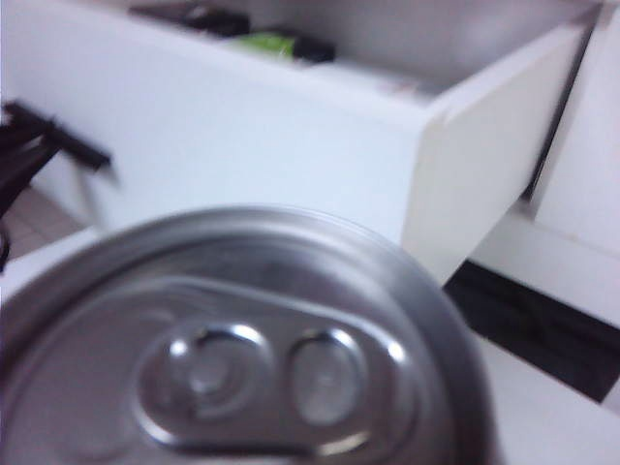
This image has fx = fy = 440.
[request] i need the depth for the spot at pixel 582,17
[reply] 33.3 centimetres.
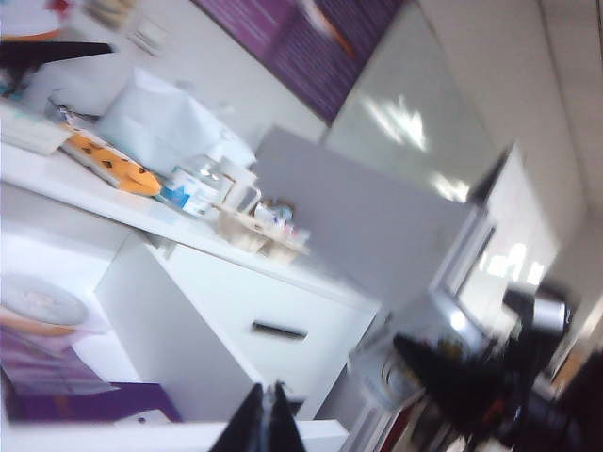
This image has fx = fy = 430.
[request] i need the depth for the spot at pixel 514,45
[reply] 208.3 centimetres.
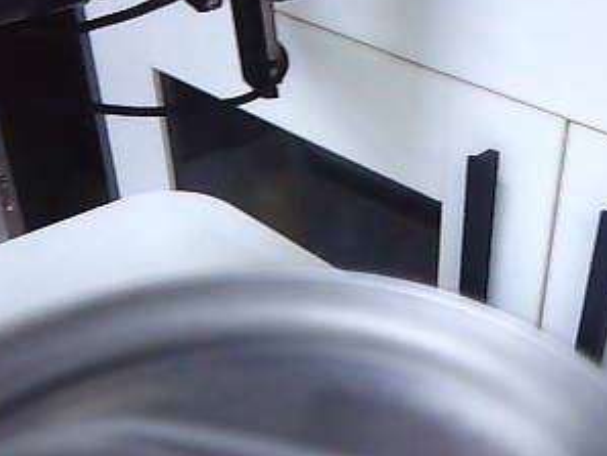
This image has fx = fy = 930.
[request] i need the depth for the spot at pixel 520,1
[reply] 41.7 centimetres.
